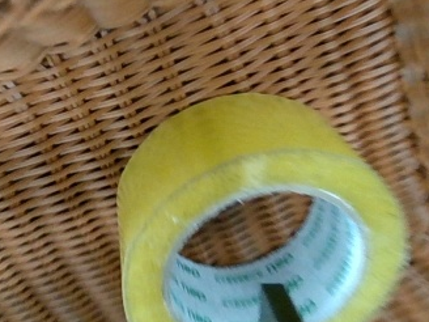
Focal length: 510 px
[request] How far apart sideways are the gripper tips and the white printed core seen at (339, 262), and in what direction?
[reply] 8.7 cm to the right
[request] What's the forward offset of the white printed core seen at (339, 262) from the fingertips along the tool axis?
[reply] Around 4.9 cm
